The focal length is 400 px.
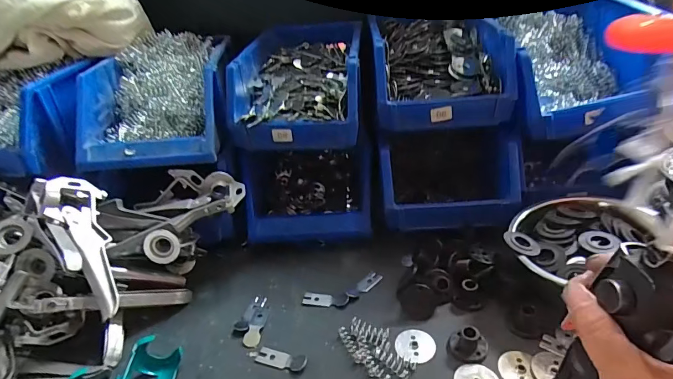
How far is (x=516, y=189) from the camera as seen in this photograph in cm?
58.8

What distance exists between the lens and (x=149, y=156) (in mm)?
575

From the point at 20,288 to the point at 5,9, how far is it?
1.401 ft

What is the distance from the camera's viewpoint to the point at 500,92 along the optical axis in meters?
0.574

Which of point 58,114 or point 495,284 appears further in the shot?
point 58,114

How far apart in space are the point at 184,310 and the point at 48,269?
6.82 inches

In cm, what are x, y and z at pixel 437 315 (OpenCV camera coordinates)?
(12.9, 16.1, 50.7)

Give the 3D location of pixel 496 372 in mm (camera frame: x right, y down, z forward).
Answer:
(175, 200, 434)

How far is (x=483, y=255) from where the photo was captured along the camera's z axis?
1.796ft

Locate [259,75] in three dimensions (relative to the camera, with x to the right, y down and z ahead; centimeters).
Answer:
(-13.6, -20.3, 70.6)

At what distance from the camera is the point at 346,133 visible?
59.3cm

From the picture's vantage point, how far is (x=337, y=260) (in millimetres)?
623

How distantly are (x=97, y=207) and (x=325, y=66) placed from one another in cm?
43.3

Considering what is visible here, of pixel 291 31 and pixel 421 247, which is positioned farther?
pixel 291 31

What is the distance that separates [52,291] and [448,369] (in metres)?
0.497

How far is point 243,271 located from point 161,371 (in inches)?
6.91

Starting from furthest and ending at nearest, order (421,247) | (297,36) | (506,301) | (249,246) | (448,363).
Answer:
(297,36) → (249,246) → (421,247) → (506,301) → (448,363)

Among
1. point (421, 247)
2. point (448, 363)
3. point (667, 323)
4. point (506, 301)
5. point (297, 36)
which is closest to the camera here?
point (667, 323)

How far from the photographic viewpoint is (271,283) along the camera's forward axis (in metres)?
0.582

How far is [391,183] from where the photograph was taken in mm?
592

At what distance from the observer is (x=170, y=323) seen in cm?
53.4

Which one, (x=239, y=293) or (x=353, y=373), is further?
(x=239, y=293)

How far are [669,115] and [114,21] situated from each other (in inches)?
29.82
